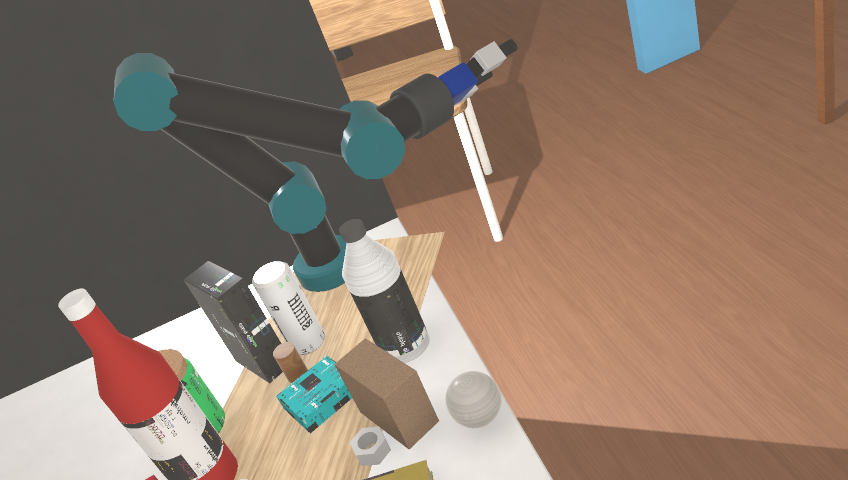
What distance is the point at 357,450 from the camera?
0.884m

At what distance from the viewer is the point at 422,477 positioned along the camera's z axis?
82.5 centimetres

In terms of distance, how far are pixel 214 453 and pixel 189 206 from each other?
0.526m

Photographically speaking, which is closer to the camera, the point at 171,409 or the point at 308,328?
the point at 171,409

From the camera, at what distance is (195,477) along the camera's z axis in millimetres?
896

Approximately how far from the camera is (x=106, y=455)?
3.424 ft

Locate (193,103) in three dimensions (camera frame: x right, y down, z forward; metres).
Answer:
(-0.290, -0.172, 0.975)

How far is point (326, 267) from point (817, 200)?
1430 mm

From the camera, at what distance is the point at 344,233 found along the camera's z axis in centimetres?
91.2

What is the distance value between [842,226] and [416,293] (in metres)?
1.302

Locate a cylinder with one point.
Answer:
[289,361]

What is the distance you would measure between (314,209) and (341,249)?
10.7 cm

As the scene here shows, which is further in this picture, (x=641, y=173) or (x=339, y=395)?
(x=641, y=173)

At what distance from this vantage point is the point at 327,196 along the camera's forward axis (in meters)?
1.376

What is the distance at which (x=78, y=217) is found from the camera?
49.59 inches

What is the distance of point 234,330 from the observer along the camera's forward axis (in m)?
1.005

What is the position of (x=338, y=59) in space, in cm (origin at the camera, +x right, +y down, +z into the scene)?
(-42.5, -89.7, 385.2)

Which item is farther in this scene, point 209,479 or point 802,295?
point 802,295
